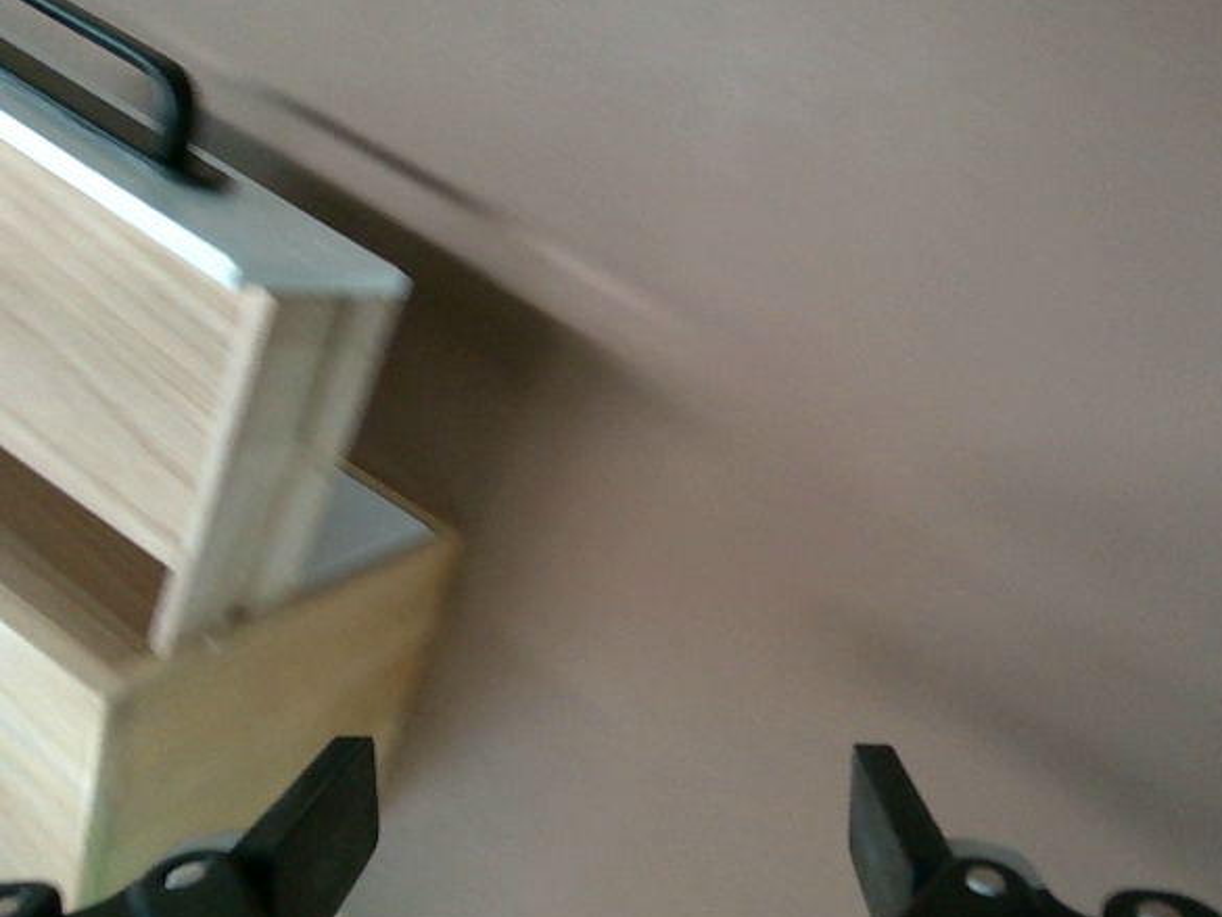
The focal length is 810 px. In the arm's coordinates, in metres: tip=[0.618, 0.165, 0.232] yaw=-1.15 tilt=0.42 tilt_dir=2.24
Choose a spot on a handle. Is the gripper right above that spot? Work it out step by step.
Handle: pixel (163, 147)
Spot straight below the gripper: (843, 494)
Gap right in the image ≈ -0.255 m
Gap up in the image ≈ 0.152 m
Image right, in the arm's axes = (cos(yaw), sin(yaw)) = (cos(-1.15), sin(-1.15)) = (0.408, -0.913)
Image up, in the arm's axes = (-sin(yaw), cos(yaw)) = (0.913, 0.408)
Move = gap right × image right + gap up × image up = -0.255 × (0.408, -0.913) + 0.152 × (0.913, 0.408) = (0.035, 0.295) m
New position = tip + move = (0.618, 0.165) + (0.035, 0.295) = (0.653, 0.460) m
Distance to move = √(0.035² + 0.295²) = 0.297 m
Lined up (within 0.02 m)? 0.297 ≥ 0.02, so no
